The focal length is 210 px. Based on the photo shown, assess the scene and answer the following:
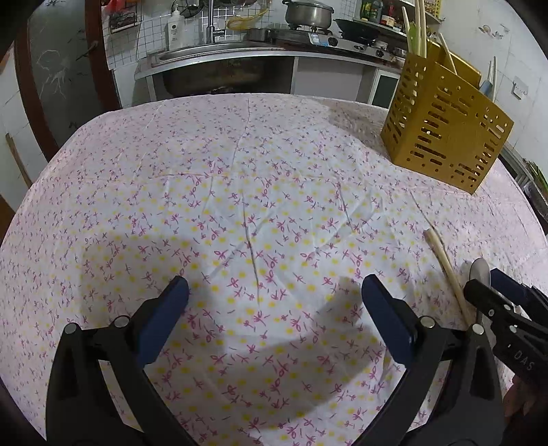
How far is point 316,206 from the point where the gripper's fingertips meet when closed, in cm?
6.0

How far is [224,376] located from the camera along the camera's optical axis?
0.277 feet

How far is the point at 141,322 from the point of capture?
6.6 cm

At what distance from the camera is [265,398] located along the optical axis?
79 mm

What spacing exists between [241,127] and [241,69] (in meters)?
0.695

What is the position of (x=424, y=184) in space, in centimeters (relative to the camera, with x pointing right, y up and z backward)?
(16.7, 3.8, -18.9)

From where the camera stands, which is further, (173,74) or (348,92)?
(348,92)

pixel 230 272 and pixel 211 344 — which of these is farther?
pixel 230 272

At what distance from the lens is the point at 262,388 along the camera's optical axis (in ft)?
0.271

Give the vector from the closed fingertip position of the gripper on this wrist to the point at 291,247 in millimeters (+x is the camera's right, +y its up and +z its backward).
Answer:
(12, 16, -3)

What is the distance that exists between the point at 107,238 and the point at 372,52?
141.9cm

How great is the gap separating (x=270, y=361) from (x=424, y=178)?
24.2cm

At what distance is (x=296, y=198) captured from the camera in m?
0.159

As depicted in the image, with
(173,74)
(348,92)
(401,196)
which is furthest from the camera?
(348,92)

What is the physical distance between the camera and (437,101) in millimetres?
137

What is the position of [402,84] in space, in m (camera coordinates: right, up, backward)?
(0.155, 0.161, -0.180)

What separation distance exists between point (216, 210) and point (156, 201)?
52 millimetres

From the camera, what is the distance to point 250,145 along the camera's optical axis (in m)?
0.196

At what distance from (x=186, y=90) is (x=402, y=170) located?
0.809 meters

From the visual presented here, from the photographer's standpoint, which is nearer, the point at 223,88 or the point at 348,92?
the point at 223,88

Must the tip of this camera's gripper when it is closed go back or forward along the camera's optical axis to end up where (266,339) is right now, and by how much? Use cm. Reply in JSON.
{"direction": "back", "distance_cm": 3.1}

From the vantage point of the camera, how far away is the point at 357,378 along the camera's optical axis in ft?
0.280

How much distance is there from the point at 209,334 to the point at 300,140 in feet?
0.630

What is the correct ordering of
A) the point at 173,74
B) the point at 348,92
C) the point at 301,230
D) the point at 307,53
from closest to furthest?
the point at 301,230 < the point at 173,74 < the point at 307,53 < the point at 348,92

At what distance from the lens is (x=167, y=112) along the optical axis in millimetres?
249

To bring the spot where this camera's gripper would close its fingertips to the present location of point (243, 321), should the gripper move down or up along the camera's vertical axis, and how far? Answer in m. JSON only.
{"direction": "down", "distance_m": 0.020}

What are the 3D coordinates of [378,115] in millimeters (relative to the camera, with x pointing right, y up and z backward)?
(173, 170, -287)
